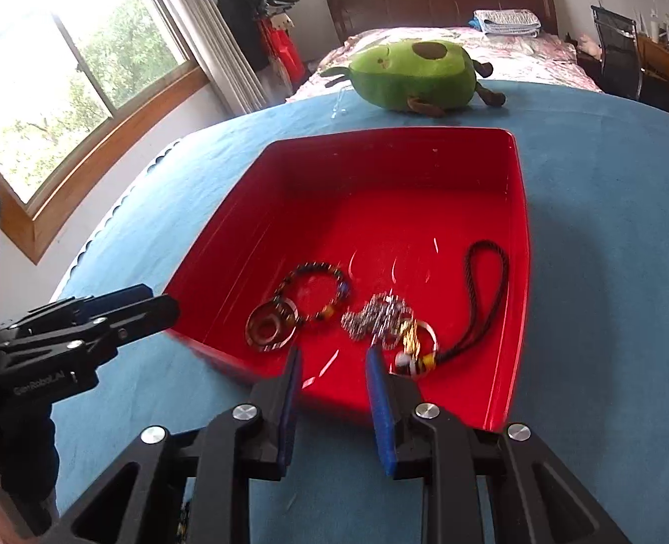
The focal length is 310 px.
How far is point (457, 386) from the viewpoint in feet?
0.572

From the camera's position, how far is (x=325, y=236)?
11.50 inches

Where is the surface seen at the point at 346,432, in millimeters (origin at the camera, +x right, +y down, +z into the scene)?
(8, 104, 180)

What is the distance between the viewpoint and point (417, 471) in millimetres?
62

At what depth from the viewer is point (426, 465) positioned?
61mm

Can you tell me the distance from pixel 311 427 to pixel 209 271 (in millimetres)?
161

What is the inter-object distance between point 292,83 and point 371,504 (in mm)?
2379

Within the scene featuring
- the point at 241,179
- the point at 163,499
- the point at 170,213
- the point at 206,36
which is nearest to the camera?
the point at 163,499

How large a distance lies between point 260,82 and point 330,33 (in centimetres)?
79.7

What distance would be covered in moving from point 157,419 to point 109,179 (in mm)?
1413

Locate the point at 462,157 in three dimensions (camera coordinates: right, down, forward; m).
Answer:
(0.114, -0.102, 0.242)

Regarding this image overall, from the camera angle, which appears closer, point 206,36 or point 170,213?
point 170,213

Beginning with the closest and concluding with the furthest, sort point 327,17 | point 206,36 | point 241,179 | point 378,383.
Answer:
point 378,383 < point 241,179 < point 206,36 < point 327,17

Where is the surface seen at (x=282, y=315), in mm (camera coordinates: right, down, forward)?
(-43, 36, 250)

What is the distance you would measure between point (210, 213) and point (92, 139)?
4.391 ft

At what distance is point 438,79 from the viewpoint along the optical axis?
1.043 ft

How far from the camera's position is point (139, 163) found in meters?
1.271

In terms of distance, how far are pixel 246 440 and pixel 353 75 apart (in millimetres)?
451

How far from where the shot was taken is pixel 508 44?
127.9 centimetres

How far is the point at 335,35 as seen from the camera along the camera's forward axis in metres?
1.998

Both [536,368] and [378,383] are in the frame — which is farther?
[536,368]

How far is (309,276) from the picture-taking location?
0.269 m

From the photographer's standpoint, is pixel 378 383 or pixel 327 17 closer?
pixel 378 383
